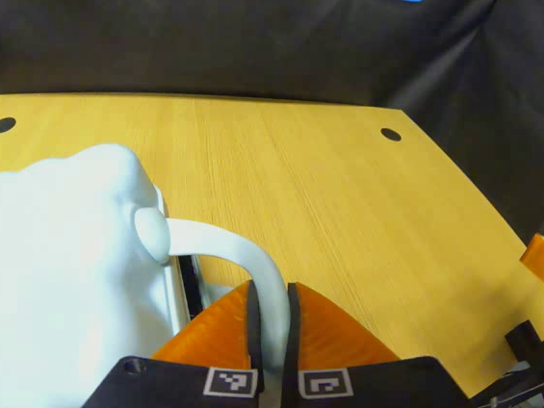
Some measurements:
farther from camera: pixel column 292, row 163 or pixel column 308, row 324?
Answer:
pixel column 292, row 163
How far does pixel column 479, row 38 lie from the point of view of this shot? In centimeters, please.
Answer:
approx. 62.3cm
Next, the distance between pixel column 308, row 324 and pixel column 256, row 145. In centimeters, please.
Answer:
approx. 45.6cm
What distance separates pixel column 127, row 144 from the camera? In centimeters, please.
Answer:
approx. 45.6cm
Work out how far pixel column 345, row 186 is from the camera's viewpoint. In centimeters, please.
Answer:
approx. 50.0cm
Work out how far pixel column 332, row 238 is from the camera's viewpoint. In centimeters, please.
Answer:
approx. 41.5cm
If I drew a straight line from pixel column 479, row 38 to pixel column 127, row 144, how long would it be? In centimeters, please.
Answer:
approx. 96.9cm
the depth at pixel column 256, row 145? In centimeters, please.
Answer:
approx. 53.1cm
